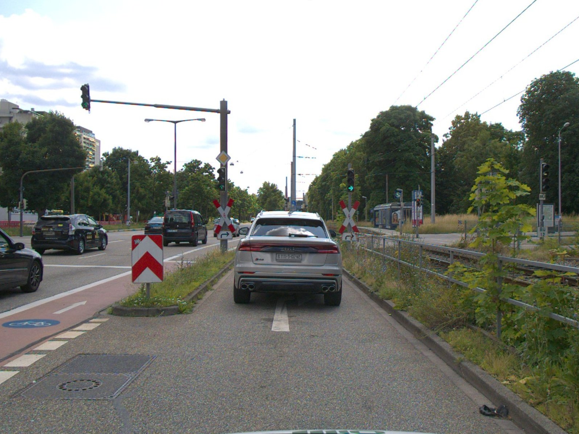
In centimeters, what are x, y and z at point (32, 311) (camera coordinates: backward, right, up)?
(-950, -411, -144)

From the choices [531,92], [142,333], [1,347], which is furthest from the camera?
[531,92]

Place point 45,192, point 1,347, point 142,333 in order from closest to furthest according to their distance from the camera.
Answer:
point 1,347 < point 142,333 < point 45,192

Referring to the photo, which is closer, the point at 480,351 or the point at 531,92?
the point at 480,351

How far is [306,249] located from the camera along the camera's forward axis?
10001 millimetres

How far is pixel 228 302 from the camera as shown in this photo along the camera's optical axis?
10.7 m

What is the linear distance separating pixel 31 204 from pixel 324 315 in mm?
57246

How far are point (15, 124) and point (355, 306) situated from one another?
55.4 metres

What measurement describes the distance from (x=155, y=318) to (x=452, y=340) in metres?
4.66

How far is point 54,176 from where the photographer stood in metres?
60.0

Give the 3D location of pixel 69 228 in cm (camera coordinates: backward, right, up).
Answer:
(-2266, -843, -43)

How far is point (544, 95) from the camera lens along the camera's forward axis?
7068 cm

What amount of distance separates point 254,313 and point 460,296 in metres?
3.41

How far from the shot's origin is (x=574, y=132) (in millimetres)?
66687

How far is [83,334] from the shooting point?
7569 mm

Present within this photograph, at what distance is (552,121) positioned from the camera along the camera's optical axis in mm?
69770

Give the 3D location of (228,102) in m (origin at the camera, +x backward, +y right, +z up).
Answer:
(-22.09, -2.32, 4.11)

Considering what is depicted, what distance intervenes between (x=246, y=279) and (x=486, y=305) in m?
3.95

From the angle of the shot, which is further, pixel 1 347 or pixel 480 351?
pixel 1 347

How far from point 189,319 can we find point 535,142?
69.3 m

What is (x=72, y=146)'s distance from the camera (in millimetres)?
60125

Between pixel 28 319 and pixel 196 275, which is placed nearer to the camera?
pixel 28 319

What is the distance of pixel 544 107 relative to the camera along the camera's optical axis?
68.3m
